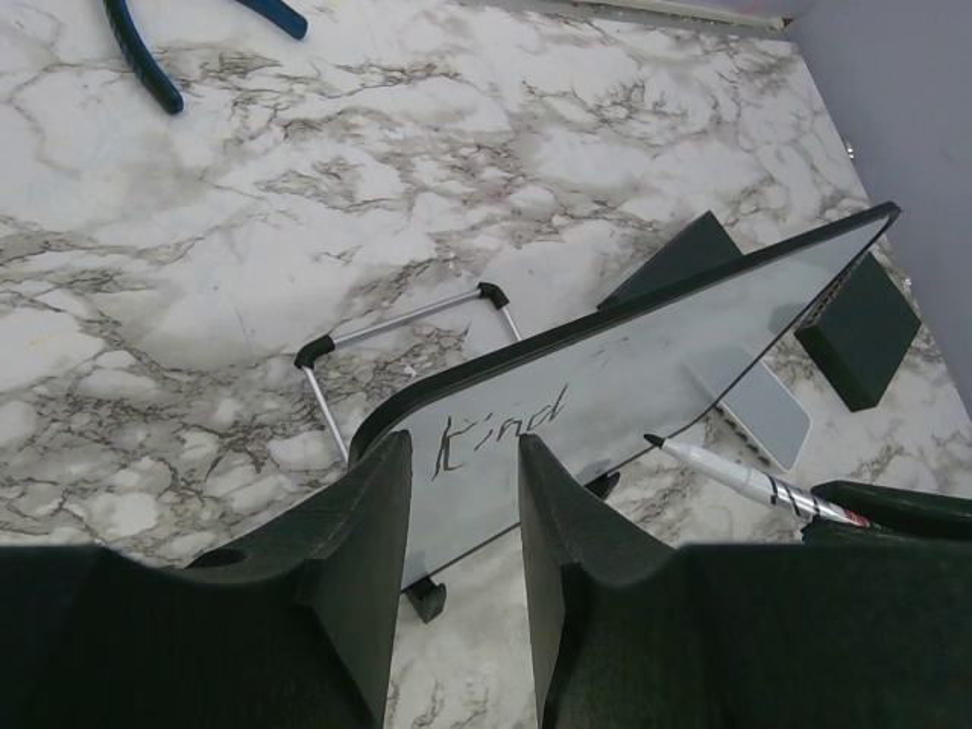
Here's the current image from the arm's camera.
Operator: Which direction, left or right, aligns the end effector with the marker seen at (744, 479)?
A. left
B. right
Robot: B. right
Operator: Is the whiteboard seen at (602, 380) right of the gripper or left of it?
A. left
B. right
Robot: B. right
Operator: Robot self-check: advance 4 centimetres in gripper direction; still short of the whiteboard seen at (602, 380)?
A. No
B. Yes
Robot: B. Yes
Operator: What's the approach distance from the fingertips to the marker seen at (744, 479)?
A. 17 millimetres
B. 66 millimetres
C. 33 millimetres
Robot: A. 17 millimetres
